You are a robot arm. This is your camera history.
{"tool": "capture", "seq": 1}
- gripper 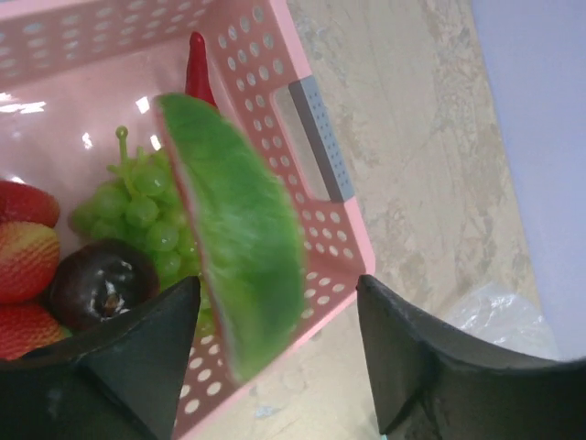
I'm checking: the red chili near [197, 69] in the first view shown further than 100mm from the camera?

Yes.

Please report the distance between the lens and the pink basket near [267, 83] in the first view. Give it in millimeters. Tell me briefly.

Approximately 220mm.

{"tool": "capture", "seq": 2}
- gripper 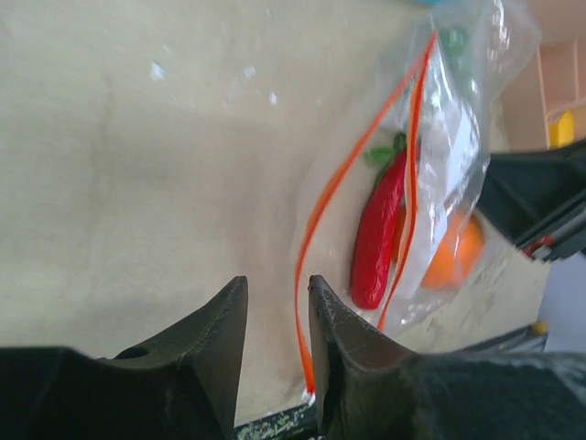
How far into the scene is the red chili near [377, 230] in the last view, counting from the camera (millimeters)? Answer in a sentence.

I'd say 277mm.

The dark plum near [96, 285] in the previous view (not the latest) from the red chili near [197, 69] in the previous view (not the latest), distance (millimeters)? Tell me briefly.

About 145mm apart.

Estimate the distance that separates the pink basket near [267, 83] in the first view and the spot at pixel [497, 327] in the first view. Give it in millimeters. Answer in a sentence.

It comes to 483mm.

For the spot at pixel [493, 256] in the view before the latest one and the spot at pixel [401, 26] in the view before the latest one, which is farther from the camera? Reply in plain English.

Probably the spot at pixel [493, 256] in the view before the latest one.

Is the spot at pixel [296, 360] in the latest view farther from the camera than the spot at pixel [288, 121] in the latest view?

Yes.

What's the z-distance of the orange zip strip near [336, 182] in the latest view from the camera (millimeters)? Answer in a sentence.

It's 270mm away.

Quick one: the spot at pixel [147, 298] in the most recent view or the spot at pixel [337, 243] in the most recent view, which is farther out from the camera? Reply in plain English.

The spot at pixel [337, 243] in the most recent view, by depth.

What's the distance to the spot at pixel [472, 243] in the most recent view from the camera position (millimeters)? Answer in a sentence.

Its depth is about 276mm.

